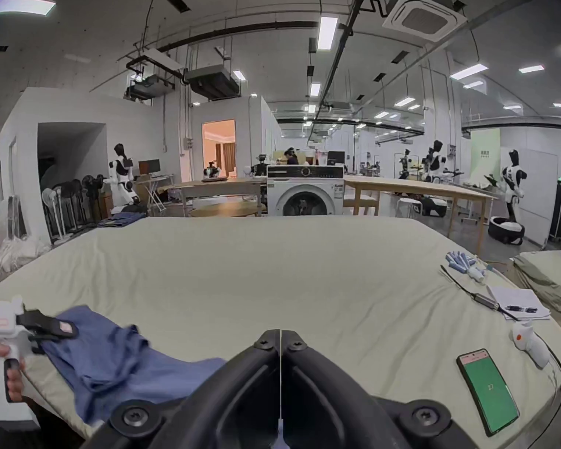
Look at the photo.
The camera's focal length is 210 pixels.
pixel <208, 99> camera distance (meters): 5.503
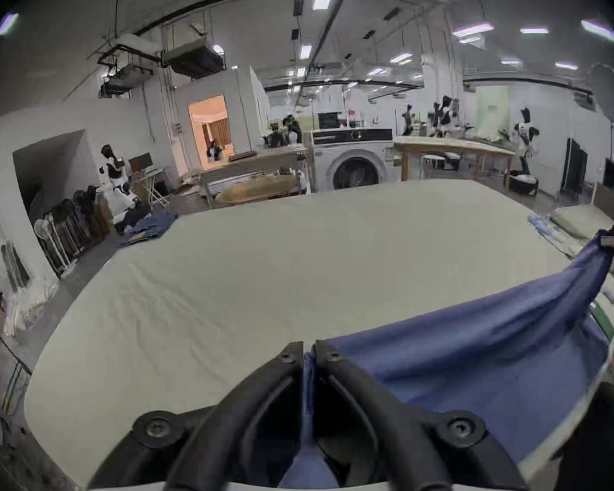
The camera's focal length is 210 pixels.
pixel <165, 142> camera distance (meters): 4.318
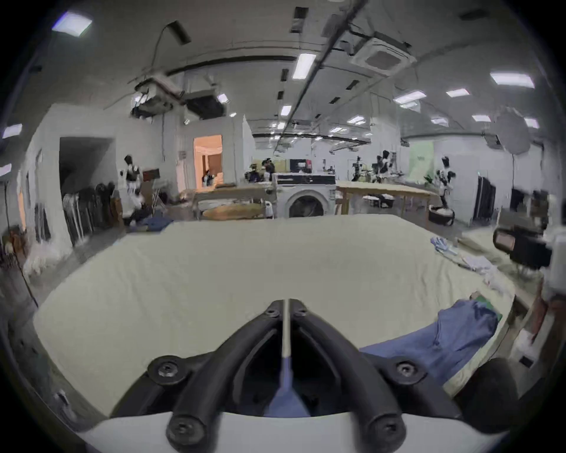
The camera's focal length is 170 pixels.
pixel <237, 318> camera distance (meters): 0.340
